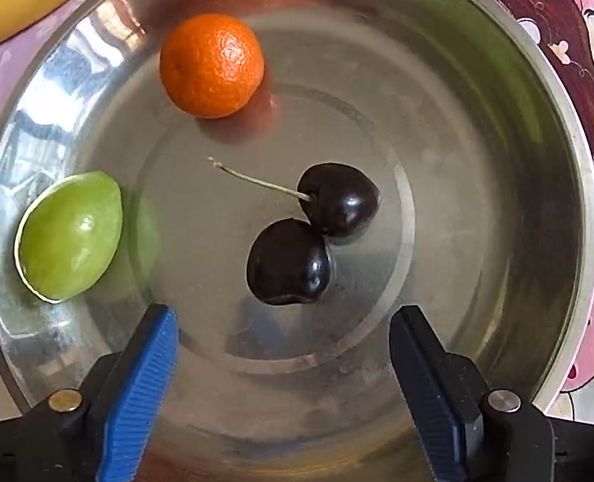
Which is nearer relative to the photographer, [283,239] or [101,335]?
[283,239]

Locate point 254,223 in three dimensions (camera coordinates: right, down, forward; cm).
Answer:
(-1.6, -0.7, 17.3)

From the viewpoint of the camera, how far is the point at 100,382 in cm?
8.6

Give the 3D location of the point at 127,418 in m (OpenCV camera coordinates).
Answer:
(-0.032, 0.035, 0.078)

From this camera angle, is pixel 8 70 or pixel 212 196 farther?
pixel 8 70

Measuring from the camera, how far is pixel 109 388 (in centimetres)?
8.1

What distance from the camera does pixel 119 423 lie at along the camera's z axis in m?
0.075

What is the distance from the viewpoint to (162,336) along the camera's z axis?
104mm

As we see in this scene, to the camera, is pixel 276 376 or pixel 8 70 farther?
pixel 8 70

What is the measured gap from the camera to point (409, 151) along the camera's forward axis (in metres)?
0.168

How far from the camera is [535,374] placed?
0.128m

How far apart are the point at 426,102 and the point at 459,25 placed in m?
0.034

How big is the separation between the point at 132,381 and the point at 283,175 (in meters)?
0.108

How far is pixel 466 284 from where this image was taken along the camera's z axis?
15.9 cm

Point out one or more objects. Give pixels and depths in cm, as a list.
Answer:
- green fruit (69, 234): 14.8 cm
- mandarin (210, 63): 14.5 cm

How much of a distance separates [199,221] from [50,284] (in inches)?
2.53

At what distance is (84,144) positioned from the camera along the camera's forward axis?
18.2 centimetres

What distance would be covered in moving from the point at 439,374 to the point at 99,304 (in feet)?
0.469
